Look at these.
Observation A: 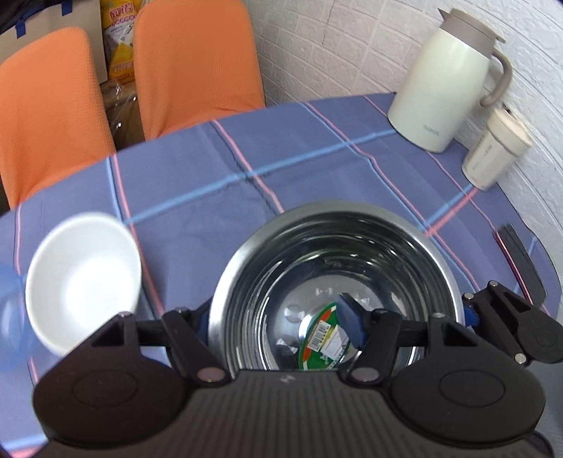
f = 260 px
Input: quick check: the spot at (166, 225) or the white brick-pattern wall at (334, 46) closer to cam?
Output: The spot at (166, 225) is nearer.
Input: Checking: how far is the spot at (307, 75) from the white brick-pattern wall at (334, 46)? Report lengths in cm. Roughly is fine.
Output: Just about 16 cm.
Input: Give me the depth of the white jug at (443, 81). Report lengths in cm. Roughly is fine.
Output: Around 31 cm.
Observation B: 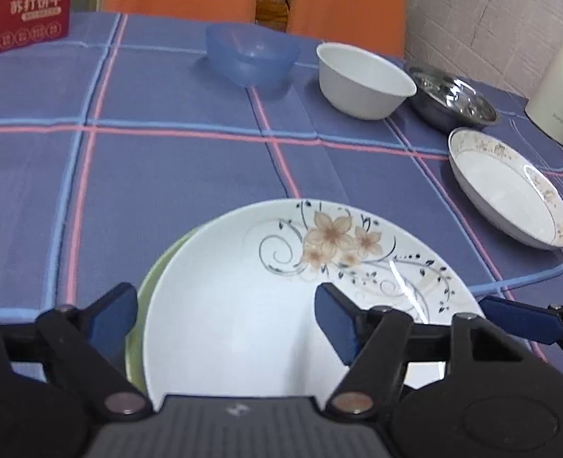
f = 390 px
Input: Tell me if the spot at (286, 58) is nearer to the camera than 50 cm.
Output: Yep.
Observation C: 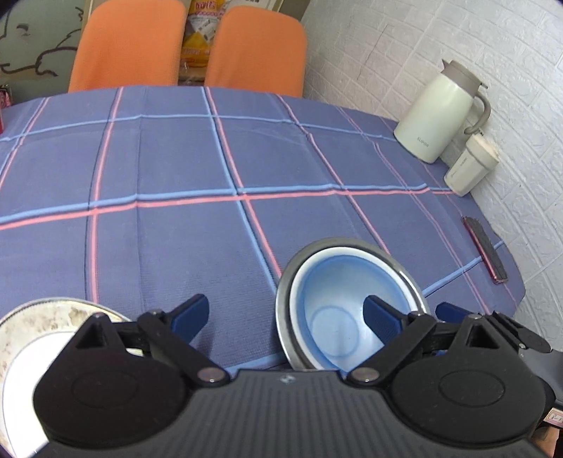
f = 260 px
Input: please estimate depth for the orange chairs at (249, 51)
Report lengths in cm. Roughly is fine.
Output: The camera is 75 cm from the orange chairs at (249, 51).
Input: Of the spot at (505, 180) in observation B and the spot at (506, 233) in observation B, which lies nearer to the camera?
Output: The spot at (506, 233) in observation B, I think.
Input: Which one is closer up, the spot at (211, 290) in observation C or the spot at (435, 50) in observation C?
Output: The spot at (211, 290) in observation C is the nearer one.
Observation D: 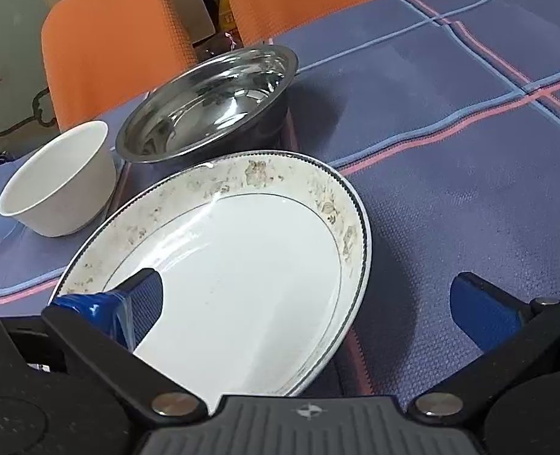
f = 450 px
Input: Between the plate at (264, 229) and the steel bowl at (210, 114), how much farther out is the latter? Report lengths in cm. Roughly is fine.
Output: About 11 cm.
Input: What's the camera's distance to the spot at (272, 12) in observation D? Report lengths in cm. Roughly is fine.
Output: Approximately 85 cm.
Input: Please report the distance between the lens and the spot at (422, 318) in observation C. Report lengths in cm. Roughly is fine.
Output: Close to 9 cm.
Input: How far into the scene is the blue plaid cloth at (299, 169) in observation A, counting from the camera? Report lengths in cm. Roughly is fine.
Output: The blue plaid cloth at (299, 169) in observation A sits about 32 cm away.
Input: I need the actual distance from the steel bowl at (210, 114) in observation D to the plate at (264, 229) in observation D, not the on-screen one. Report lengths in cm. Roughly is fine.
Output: About 15 cm apart.
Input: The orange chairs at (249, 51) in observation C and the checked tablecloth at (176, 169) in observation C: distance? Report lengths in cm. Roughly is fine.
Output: Estimated: 75 cm.
